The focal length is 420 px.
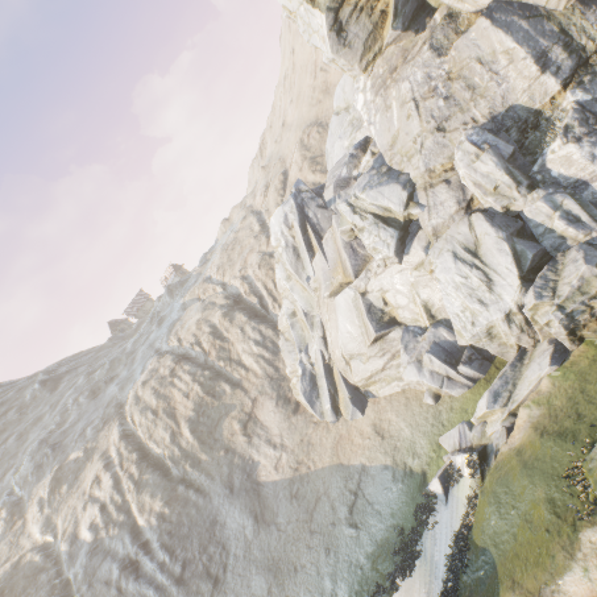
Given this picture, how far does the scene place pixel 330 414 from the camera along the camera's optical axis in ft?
92.1

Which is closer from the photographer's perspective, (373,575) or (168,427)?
(373,575)

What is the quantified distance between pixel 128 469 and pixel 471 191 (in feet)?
122

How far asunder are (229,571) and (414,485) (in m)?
14.2

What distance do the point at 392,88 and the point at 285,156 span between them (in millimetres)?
32812

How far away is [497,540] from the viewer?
45.6ft

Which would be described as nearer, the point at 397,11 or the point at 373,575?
the point at 373,575

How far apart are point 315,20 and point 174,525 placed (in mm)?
34653

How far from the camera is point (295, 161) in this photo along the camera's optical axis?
157ft

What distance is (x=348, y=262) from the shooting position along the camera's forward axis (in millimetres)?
27212

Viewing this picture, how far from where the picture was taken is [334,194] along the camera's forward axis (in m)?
28.6

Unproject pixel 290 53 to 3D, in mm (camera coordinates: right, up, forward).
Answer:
(-894, 36896, 64433)

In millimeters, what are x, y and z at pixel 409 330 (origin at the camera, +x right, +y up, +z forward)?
(6343, -1792, 23370)

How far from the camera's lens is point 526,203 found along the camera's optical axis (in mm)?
17833

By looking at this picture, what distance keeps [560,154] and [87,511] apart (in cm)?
4514

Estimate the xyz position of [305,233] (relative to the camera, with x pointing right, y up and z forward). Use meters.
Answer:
(0.60, 4.65, 30.55)

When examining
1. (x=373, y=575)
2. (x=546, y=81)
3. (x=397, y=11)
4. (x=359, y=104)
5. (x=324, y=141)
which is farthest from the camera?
(x=324, y=141)

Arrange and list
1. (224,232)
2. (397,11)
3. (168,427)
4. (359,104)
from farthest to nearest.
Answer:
(224,232) > (168,427) > (359,104) > (397,11)

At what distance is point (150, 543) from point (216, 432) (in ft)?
28.8

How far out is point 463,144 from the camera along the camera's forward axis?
61.9ft

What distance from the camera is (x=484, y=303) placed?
1845cm

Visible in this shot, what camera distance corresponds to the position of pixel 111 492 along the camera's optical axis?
129 feet

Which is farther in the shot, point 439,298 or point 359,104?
point 359,104
